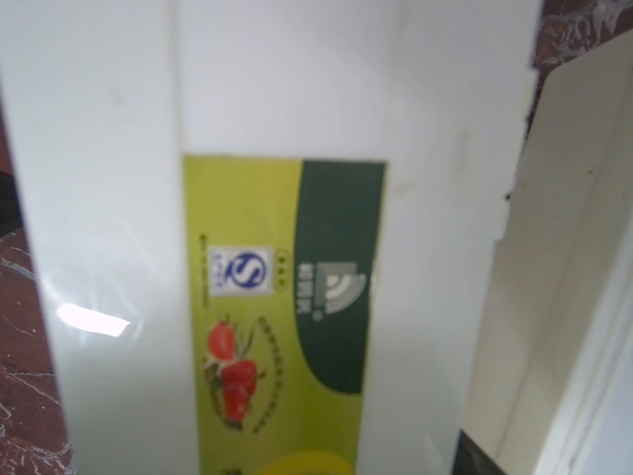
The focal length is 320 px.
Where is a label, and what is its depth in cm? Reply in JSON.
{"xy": [282, 217], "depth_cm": 5.5}
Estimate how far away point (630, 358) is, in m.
0.125
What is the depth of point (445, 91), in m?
0.054
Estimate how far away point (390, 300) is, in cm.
6.1
